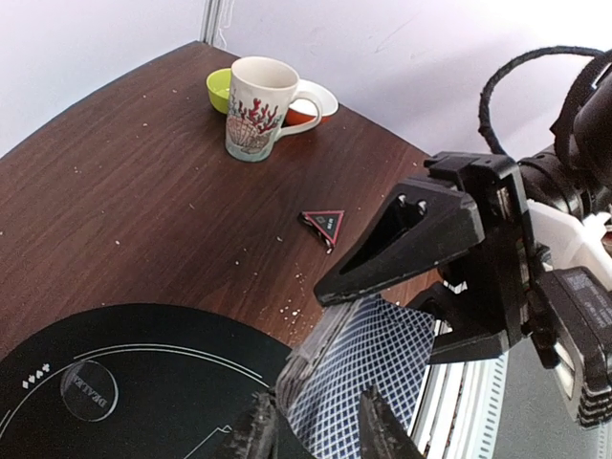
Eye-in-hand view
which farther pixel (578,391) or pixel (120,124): pixel (120,124)
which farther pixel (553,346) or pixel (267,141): pixel (267,141)
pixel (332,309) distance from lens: 138 mm
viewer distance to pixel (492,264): 127 mm
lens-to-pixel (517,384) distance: 398 mm
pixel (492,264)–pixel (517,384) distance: 419 mm
